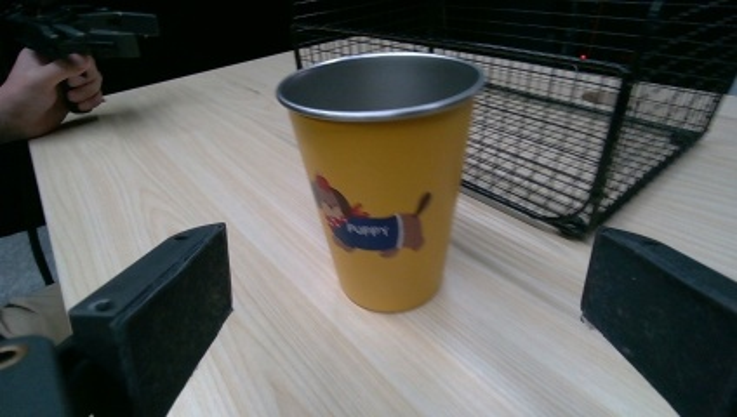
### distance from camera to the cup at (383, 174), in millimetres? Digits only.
142

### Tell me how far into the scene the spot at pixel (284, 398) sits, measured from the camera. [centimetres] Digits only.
16.5

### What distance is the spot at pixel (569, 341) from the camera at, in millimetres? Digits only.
178

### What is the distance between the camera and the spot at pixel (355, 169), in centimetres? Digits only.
14.2

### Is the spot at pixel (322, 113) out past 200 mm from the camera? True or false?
false

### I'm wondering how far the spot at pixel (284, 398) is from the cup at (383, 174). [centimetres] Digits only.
10.8

